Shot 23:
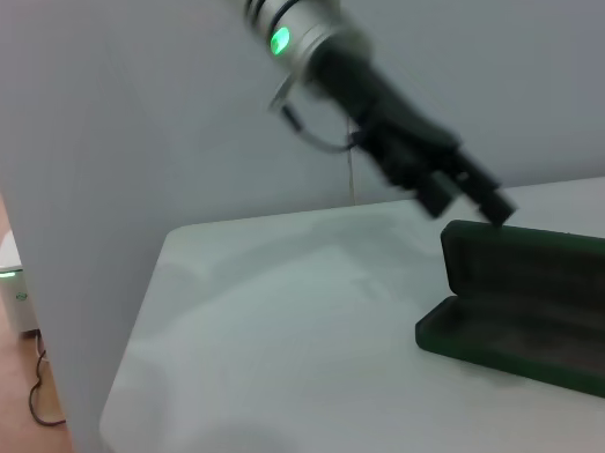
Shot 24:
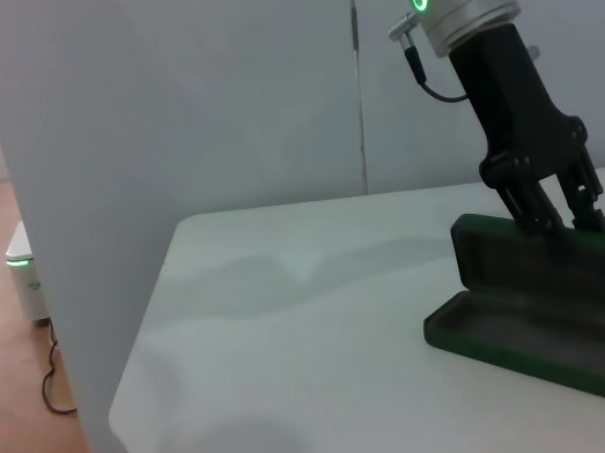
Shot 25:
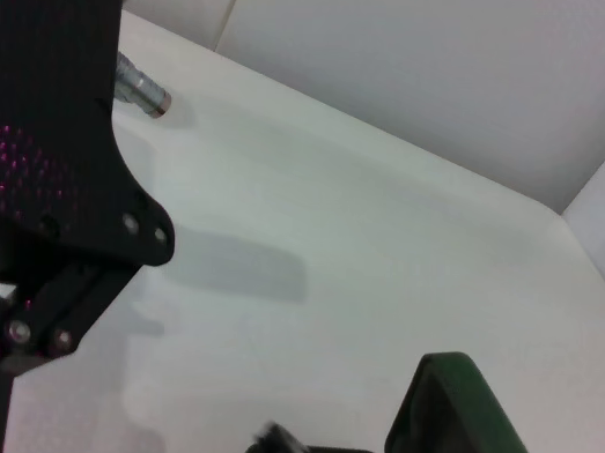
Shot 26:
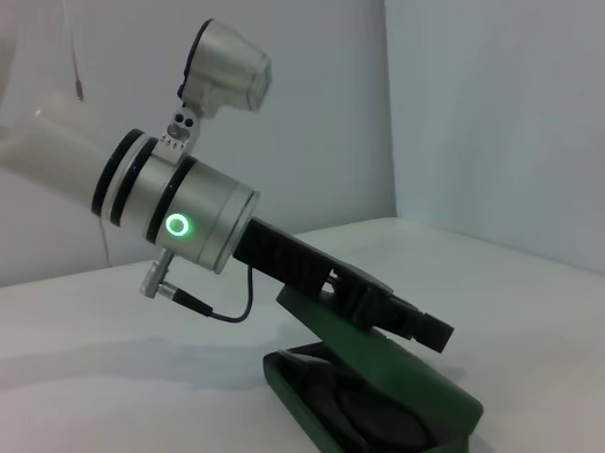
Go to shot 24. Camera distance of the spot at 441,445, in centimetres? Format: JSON {"value_cm": 39.4}
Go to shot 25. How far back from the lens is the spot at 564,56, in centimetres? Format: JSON {"value_cm": 70.4}
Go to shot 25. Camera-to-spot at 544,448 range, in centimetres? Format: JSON {"value_cm": 42.1}
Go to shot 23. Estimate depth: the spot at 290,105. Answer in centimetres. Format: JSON {"value_cm": 74.8}
